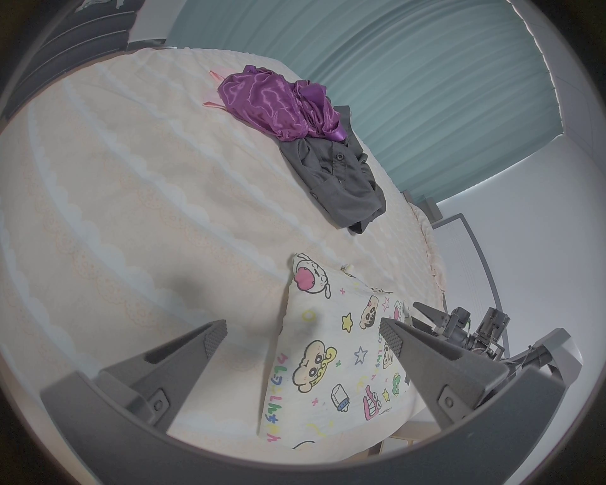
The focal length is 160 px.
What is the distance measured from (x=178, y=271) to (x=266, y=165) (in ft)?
0.616

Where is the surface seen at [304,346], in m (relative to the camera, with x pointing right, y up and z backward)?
(0.001, -0.086, -0.121)

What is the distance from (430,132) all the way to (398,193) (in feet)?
2.294

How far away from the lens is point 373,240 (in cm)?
39.1

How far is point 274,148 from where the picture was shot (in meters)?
0.260

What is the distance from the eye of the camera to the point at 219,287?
129 mm

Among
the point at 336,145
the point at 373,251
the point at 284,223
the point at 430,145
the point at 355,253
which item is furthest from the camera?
the point at 430,145

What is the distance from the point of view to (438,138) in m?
1.023

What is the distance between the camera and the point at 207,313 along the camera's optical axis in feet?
0.374

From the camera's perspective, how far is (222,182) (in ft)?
0.550

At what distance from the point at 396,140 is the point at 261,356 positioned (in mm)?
1693

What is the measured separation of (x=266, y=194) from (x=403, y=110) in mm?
1530

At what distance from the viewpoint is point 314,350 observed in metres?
0.124

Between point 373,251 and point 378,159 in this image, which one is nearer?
point 373,251

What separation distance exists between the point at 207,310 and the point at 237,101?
296mm

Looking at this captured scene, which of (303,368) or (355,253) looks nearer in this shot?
(303,368)

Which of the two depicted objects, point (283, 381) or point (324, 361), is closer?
point (283, 381)

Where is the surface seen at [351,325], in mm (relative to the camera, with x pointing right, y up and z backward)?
(55, -93, -168)

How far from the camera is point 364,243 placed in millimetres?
349

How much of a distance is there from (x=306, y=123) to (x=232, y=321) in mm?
307

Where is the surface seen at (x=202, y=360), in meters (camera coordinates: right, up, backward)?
(-0.053, -0.063, -0.067)

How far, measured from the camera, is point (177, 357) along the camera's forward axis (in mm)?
48

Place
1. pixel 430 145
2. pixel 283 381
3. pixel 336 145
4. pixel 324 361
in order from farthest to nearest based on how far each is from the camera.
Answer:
1. pixel 430 145
2. pixel 336 145
3. pixel 324 361
4. pixel 283 381
